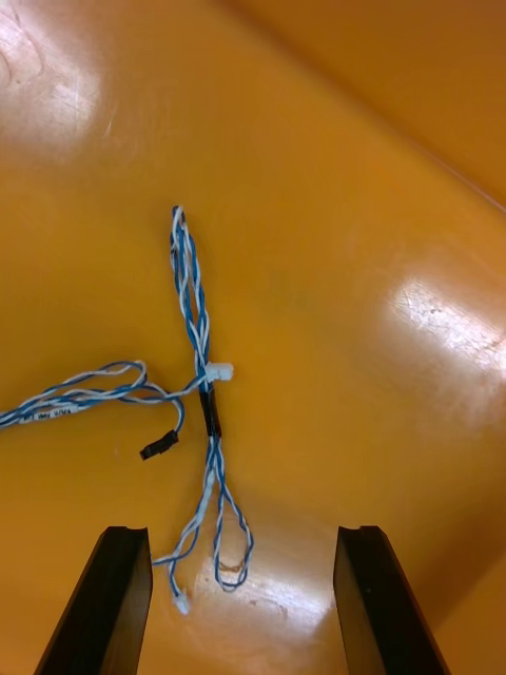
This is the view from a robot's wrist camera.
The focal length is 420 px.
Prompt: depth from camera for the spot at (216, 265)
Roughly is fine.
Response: About 5 in

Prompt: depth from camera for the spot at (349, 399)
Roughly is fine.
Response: About 6 in

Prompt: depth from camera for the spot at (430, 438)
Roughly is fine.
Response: About 6 in

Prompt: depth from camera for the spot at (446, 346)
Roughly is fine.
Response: About 6 in

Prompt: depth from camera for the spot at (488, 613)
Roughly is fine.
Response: About 7 in

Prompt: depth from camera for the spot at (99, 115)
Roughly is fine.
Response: About 5 in

